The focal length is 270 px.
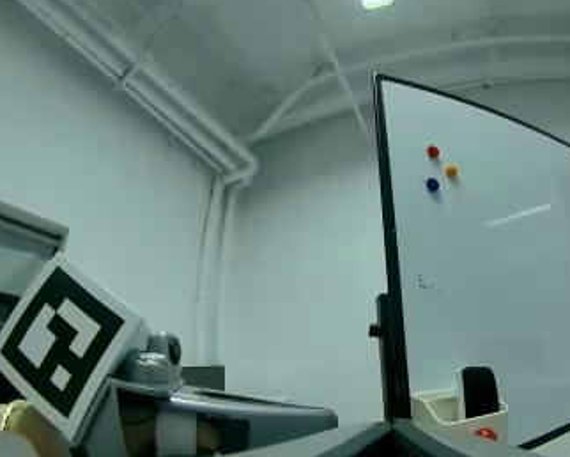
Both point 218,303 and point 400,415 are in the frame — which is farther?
point 218,303

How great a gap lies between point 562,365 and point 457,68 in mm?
2574

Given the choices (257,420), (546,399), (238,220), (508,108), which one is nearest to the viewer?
(257,420)

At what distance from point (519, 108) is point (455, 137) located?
7.005ft

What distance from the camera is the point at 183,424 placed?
117 mm

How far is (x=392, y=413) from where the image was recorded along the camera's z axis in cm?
31.0

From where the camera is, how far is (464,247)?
0.433 meters

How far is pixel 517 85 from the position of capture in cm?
183.8

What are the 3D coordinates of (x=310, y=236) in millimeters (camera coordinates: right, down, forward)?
(212, 64, 2330)

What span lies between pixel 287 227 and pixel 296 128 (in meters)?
1.212

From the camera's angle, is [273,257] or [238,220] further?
[238,220]

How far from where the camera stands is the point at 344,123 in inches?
106.79

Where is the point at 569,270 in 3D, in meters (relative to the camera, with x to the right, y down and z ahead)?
(0.675, 0.064, 0.402)

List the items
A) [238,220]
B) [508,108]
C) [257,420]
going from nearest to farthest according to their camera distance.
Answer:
[257,420] < [508,108] < [238,220]

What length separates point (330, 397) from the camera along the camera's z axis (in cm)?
169.8

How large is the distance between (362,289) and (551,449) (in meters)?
1.807

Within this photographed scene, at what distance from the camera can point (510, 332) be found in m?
0.350

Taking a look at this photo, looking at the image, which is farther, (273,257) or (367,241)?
(273,257)

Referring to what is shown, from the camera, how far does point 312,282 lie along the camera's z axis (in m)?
2.142

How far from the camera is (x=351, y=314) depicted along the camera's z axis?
185.9 centimetres

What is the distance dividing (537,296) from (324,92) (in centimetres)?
270.8

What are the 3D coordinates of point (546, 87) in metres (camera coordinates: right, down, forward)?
(2.210, -1.547, 1.674)

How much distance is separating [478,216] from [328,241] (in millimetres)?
1759
